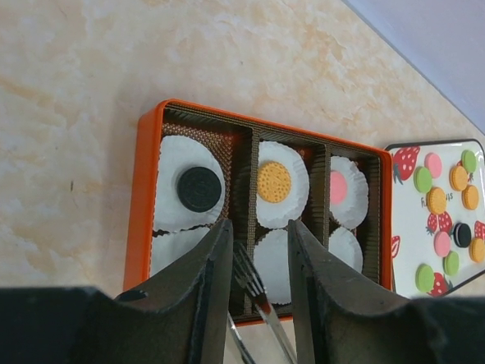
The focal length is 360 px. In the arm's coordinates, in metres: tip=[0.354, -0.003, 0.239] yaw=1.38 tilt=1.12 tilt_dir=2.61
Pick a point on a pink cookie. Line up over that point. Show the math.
Pink cookie: pixel (338, 187)
Spot straight below the gripper: (123, 230)
Error right in the picture ≈ 0.273 m
Error up in the picture ≈ 0.060 m
Picture right, in the arm's axes = (cos(yaw), sin(yaw)) = (cos(1.38), sin(1.38)) = (0.190, 0.982)
Picture up, in the arm's axes = (-sin(yaw), cos(yaw)) = (-0.982, 0.190)
Move = error right × picture right + error up × picture up = 0.273 × (0.190, 0.982) + 0.060 × (-0.982, 0.190) = (-0.007, 0.279) m
Target = tip + move = (0.354, -0.003) + (-0.007, 0.279) = (0.347, 0.276) m
Length of the move = √((-0.007)² + 0.279²) = 0.279 m
Already lined up (within 0.02 m)? 0.279 ≥ 0.02, so no
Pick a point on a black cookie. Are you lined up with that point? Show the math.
Black cookie: pixel (197, 190)
Spot straight below the gripper: (123, 230)
Error right in the picture ≈ 0.068 m
Error up in the picture ≈ 0.041 m
Picture right, in the arm's axes = (cos(yaw), sin(yaw)) = (cos(1.38), sin(1.38)) = (0.190, 0.982)
Picture up, in the arm's axes = (-sin(yaw), cos(yaw)) = (-0.982, 0.190)
Move = error right × picture right + error up × picture up = 0.068 × (0.190, 0.982) + 0.041 × (-0.982, 0.190) = (-0.027, 0.075) m
Target = tip + move = (0.354, -0.003) + (-0.027, 0.075) = (0.327, 0.072) m
Length of the move = √((-0.027)² + 0.075²) = 0.080 m
Lined up (within 0.02 m)? 0.080 ≥ 0.02, so no
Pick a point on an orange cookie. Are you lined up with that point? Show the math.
Orange cookie: pixel (273, 182)
Spot straight below the gripper: (123, 230)
Error right in the picture ≈ 0.161 m
Error up in the picture ≈ 0.057 m
Picture right, in the arm's axes = (cos(yaw), sin(yaw)) = (cos(1.38), sin(1.38)) = (0.190, 0.982)
Picture up, in the arm's axes = (-sin(yaw), cos(yaw)) = (-0.982, 0.190)
Move = error right × picture right + error up × picture up = 0.161 × (0.190, 0.982) + 0.057 × (-0.982, 0.190) = (-0.025, 0.169) m
Target = tip + move = (0.354, -0.003) + (-0.025, 0.169) = (0.329, 0.166) m
Length of the move = √((-0.025)² + 0.169²) = 0.171 m
Lined up (within 0.02 m)? 0.171 ≥ 0.02, so no
